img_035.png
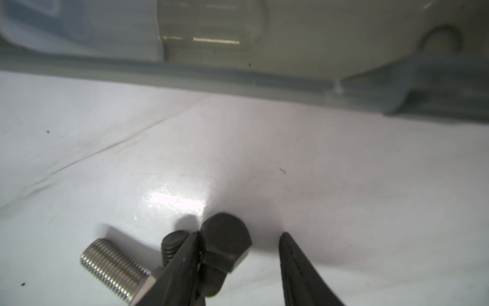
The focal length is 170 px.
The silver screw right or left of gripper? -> left
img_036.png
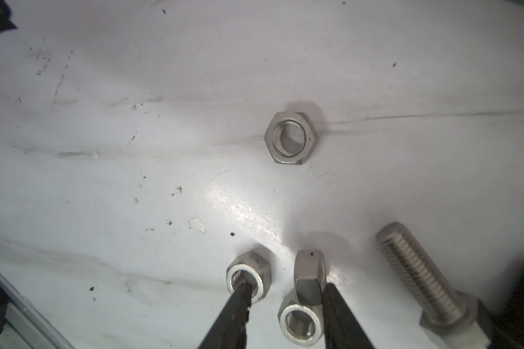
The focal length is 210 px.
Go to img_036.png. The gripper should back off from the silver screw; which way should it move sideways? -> left
